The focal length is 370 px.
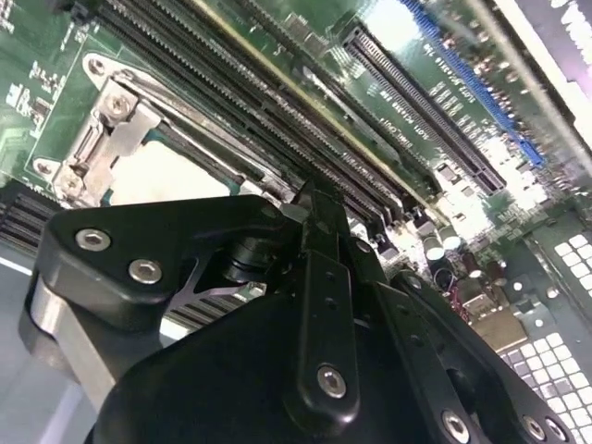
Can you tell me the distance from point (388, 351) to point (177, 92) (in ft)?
0.374

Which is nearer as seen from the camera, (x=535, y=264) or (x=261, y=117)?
(x=261, y=117)

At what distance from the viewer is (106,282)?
0.067m

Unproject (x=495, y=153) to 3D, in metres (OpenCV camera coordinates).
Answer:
(0.084, -0.028, 0.152)

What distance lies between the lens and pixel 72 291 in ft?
0.227

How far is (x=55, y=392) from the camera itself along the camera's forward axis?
6.71 inches

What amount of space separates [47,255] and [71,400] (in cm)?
14.4

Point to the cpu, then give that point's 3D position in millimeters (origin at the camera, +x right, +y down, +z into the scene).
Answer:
(162, 177), at (-55, -18, 153)

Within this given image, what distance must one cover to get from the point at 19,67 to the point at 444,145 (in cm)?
16.3

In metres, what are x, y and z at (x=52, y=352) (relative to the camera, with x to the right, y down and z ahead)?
(-0.053, 0.029, 0.078)

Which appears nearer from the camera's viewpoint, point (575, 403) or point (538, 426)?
point (538, 426)

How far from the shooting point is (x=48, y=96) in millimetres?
139

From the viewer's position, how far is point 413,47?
0.414 ft

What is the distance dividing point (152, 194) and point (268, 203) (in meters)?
0.065

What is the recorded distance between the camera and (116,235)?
0.077 m

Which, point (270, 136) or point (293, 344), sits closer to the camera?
point (293, 344)

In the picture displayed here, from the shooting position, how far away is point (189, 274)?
9.7 centimetres

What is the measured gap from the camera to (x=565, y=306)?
167mm
